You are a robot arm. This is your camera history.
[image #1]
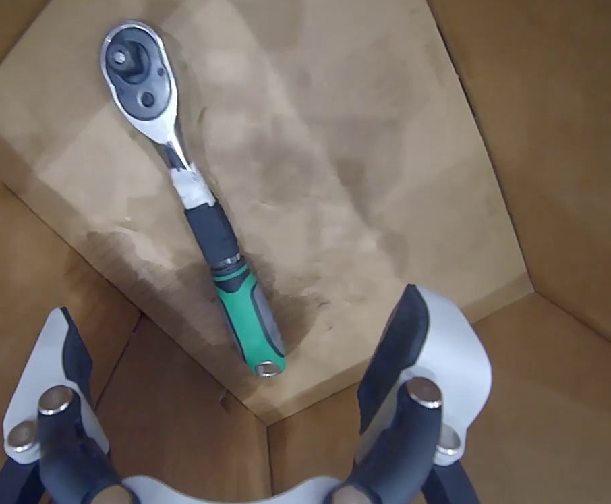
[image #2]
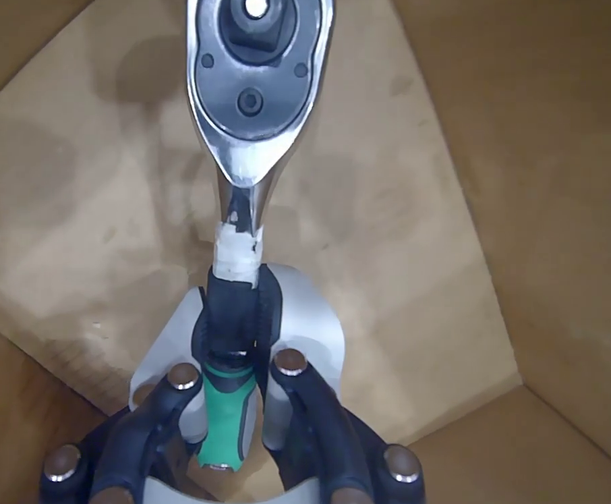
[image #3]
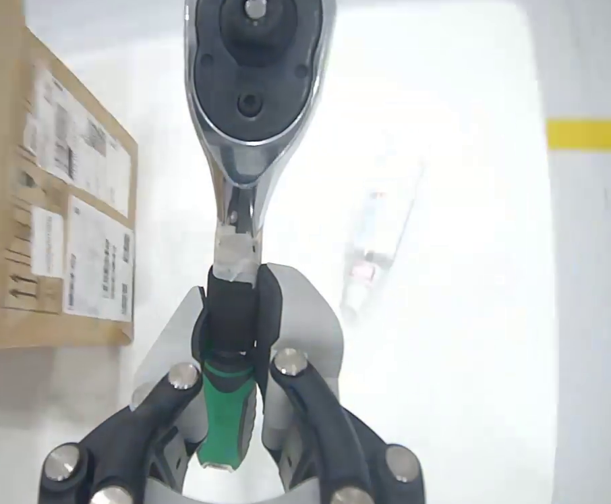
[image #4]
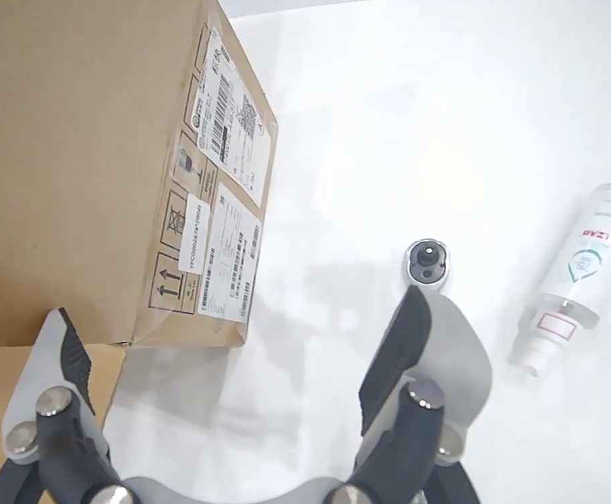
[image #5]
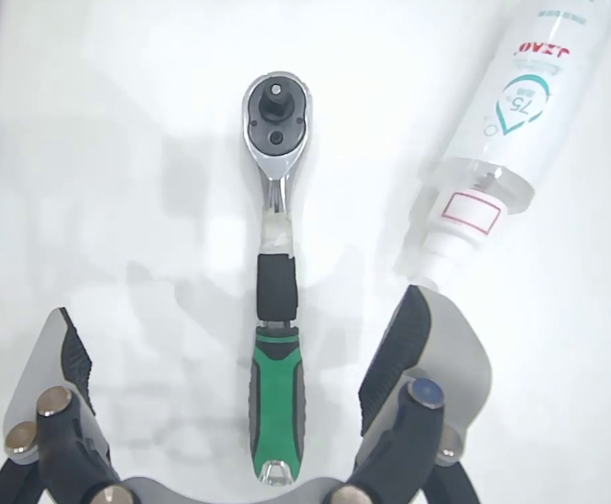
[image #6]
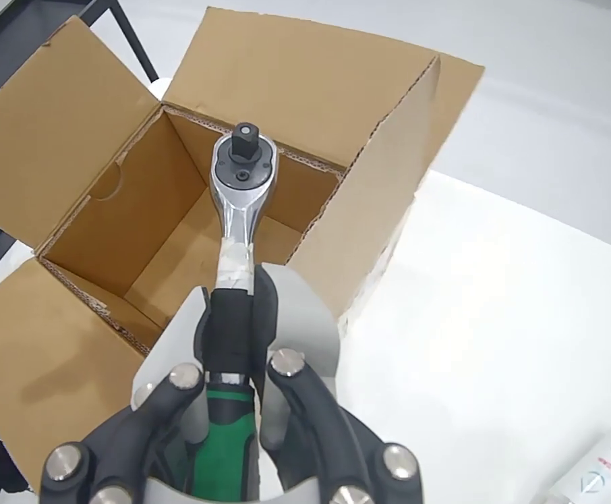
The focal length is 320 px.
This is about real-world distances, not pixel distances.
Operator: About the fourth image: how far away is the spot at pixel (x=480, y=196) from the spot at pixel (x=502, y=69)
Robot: 12.0 cm
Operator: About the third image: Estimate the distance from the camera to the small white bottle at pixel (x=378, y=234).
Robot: 28.3 cm
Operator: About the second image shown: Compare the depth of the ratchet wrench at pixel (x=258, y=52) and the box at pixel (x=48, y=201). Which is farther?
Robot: The box
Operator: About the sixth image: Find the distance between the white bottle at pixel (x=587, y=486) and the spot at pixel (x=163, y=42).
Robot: 211.0 cm
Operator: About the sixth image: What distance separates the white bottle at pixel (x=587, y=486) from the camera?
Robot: 29.8 cm
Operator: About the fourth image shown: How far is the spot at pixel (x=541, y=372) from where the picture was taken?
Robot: 23.7 cm
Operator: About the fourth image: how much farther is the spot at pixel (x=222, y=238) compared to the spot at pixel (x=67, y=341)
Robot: 15.9 cm
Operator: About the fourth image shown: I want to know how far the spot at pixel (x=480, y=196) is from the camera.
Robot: 29.7 cm
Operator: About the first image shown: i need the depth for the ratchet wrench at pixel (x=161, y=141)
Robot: 14.3 cm
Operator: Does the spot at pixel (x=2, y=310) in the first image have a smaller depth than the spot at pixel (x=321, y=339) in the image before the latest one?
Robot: Yes
